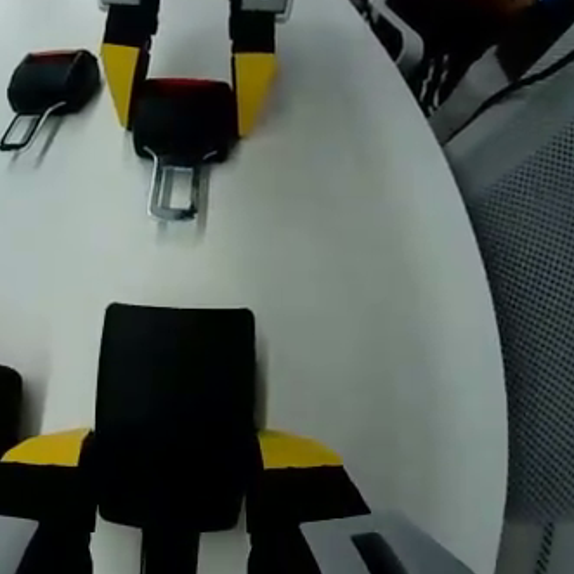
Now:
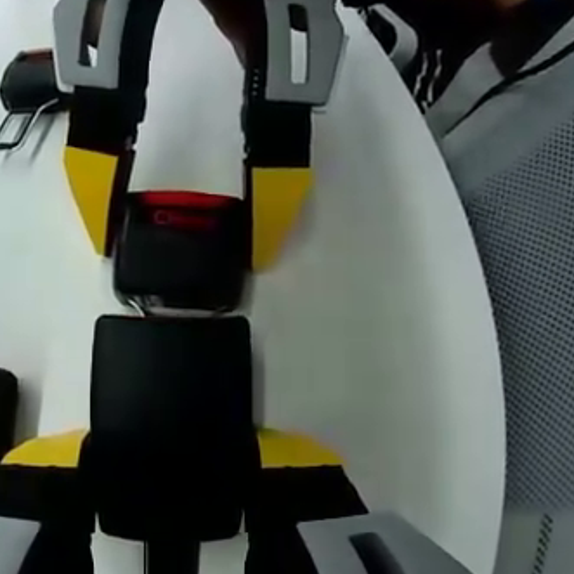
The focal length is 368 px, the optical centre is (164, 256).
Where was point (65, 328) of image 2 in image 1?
[70, 323]
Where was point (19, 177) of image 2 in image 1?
[28, 176]
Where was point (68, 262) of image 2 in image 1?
[75, 264]
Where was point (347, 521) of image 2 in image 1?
on the gripper
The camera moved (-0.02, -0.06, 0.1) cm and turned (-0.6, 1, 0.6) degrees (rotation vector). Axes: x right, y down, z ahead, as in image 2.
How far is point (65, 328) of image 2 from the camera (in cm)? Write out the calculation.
Same point in image 1: (70, 323)
Lens distortion: small
Corrected for the turn = (70, 323) rotated by (0.6, -1, -0.6) degrees = (64, 320)
Disparity in y = 320 - 328 = -8 px, too small to triangulate
Depth by eye ≈ 14.4 cm
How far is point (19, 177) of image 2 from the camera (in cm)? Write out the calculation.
Same point in image 1: (28, 176)
Lens distortion: too large to triangulate
Depth by eye ≈ 18.1 cm
